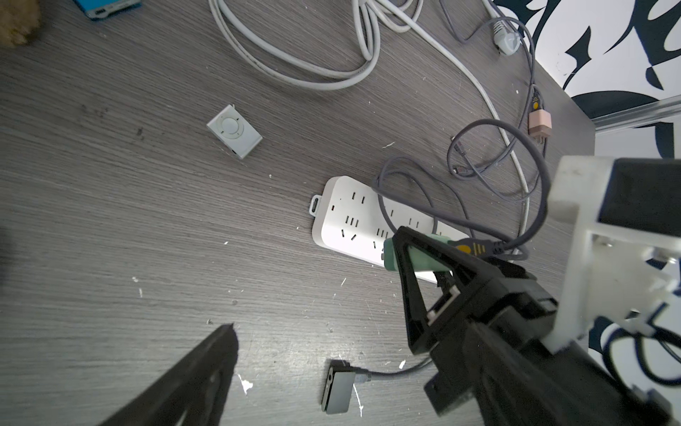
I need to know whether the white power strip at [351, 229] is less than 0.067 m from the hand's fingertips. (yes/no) no
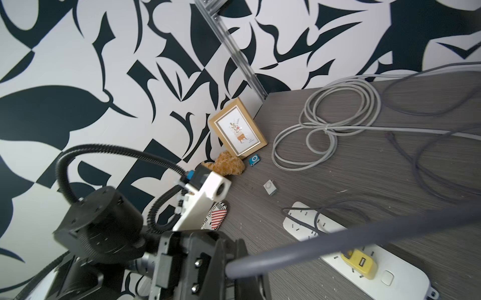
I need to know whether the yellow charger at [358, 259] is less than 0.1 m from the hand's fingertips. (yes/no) no
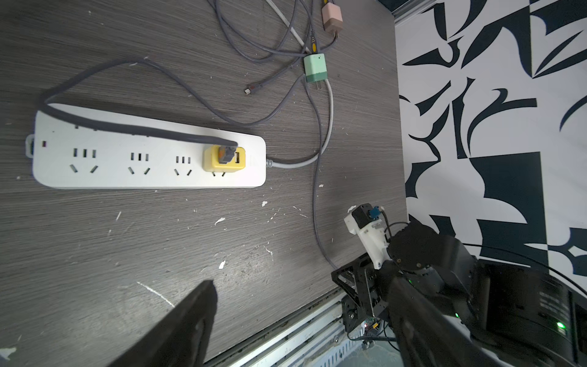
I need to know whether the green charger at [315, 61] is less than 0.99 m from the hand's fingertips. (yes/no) yes
